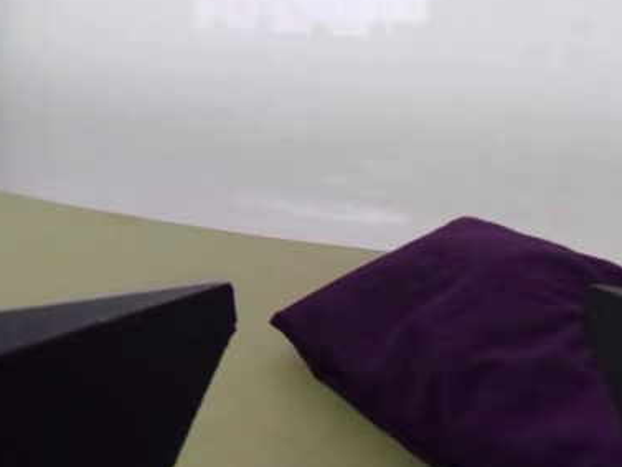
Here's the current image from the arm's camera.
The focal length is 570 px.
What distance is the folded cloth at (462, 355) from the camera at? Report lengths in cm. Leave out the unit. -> 27.1
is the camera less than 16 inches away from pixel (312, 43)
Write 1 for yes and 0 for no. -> 0
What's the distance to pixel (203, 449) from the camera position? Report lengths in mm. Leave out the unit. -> 287
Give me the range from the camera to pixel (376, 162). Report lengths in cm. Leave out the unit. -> 66.3
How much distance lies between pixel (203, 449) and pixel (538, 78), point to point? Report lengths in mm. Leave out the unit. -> 520
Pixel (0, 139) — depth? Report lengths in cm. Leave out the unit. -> 80.8
